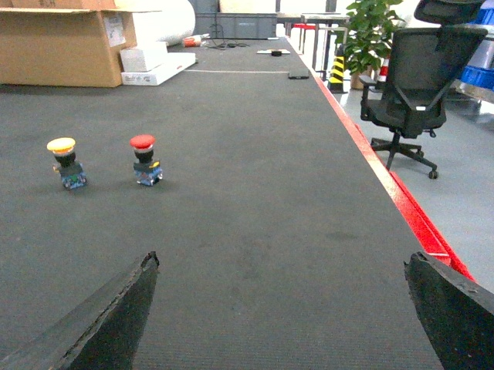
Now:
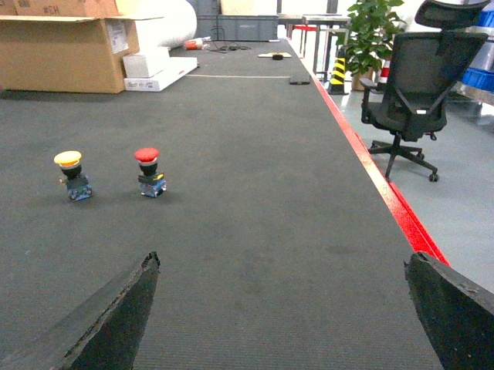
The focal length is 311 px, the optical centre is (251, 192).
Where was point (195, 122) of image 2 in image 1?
[193, 114]
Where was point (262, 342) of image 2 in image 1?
[260, 327]
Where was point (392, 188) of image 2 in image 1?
[393, 177]
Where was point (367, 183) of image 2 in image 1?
[367, 172]
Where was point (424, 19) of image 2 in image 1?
[423, 15]
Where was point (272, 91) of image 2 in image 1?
[271, 85]
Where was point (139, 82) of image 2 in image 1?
[136, 76]
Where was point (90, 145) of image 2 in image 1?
[86, 136]
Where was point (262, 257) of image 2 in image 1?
[261, 243]
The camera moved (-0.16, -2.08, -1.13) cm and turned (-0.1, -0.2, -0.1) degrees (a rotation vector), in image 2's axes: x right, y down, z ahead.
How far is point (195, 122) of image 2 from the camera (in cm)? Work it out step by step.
In image 1: (193, 114)
Lens distortion: small
With the camera's turn undone = (193, 114) rotated by (0.1, 0.2, 0.1) degrees = (194, 113)
Shift in y = 113 - 122 = -9 px, too small to triangulate
Estimated depth ≈ 89.0 cm
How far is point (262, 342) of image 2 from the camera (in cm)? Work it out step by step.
In image 1: (260, 327)
Lens distortion: small
With the camera's turn undone = (260, 327) rotated by (0.1, 0.2, 0.1) degrees = (261, 326)
Shift in y = 326 - 342 = -16 px
Pixels from centre = 326 - 192 = 134 px
Depth = (focal length * move down - pixels from centre * move ahead) / shift = (311 * (-2.08) - 134 * (-1.13)) / (-16) = (-646.88 - (-151.42)) / (-16) = -495.46 / (-16) = 31.0 cm
